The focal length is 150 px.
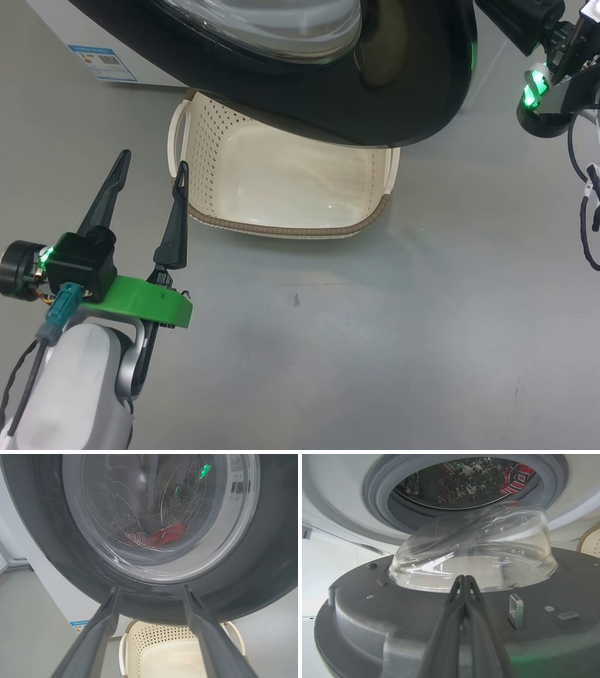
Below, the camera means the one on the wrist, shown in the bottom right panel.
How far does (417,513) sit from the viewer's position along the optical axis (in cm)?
35.4

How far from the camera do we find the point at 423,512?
1.206 feet

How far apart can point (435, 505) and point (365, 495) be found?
213 mm

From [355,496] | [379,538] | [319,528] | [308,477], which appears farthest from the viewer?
[379,538]

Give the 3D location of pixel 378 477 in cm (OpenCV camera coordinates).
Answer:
(-8.1, -9.9, 17.1)

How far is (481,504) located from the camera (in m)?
0.411

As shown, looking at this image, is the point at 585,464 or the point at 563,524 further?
the point at 563,524

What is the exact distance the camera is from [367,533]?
0.989ft

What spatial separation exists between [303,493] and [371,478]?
0.267ft

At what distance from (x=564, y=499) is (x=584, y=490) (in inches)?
1.29

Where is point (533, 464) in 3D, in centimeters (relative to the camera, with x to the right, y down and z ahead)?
(9.3, -11.4, 16.3)

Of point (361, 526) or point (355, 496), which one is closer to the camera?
point (355, 496)

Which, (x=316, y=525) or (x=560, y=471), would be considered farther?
(x=316, y=525)

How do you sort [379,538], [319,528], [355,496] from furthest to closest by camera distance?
[379,538] > [319,528] > [355,496]

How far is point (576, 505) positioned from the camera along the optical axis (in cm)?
25.3

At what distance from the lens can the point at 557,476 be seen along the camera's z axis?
0.593 feet

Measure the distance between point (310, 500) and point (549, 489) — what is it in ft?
1.039

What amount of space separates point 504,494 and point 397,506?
0.825 feet

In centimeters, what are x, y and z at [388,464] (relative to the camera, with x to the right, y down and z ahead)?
(-6.3, -10.2, 15.4)

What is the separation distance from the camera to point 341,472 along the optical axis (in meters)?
0.161

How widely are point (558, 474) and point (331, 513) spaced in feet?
1.034

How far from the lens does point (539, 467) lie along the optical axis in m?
0.167

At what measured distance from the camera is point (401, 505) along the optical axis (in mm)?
314
